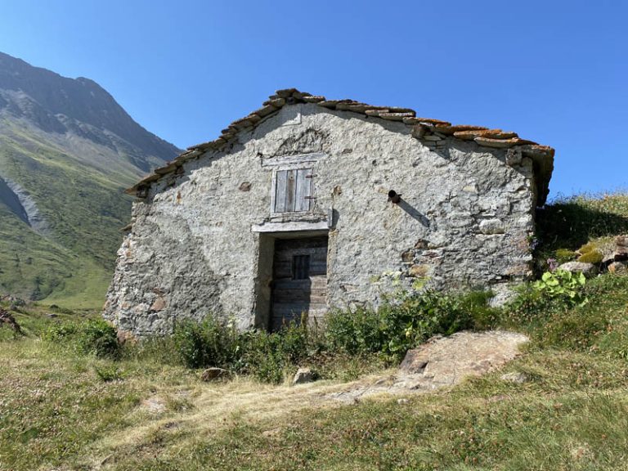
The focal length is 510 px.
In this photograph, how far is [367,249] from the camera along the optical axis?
8.14 m

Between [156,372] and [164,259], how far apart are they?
8.44ft

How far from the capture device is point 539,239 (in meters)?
7.75

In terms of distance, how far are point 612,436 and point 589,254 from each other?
4.80 m

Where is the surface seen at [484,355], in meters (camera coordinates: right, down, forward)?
(1.94, 1.36, 5.78)

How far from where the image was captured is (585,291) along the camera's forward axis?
251 inches

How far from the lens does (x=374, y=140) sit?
8.49 meters

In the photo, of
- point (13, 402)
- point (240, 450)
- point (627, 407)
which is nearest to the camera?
point (627, 407)

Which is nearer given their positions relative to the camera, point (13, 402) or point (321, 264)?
point (13, 402)

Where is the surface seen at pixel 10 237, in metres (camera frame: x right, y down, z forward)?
(-38.71, 0.26, 64.81)

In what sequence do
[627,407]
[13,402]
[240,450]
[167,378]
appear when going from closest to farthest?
[627,407]
[240,450]
[13,402]
[167,378]

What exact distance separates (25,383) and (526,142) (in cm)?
756

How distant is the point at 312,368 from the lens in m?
7.00

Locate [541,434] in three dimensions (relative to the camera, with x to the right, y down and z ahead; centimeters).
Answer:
(145, 126, 323)

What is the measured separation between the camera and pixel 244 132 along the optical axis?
9625mm

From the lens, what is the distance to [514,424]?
350cm

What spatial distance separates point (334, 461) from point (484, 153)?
5.55m

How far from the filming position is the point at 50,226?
73750 mm

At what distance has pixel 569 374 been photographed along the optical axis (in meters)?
4.45

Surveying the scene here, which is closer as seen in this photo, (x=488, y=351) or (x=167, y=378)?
(x=488, y=351)

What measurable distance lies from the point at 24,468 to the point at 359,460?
114 inches

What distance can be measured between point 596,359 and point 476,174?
11.8 feet
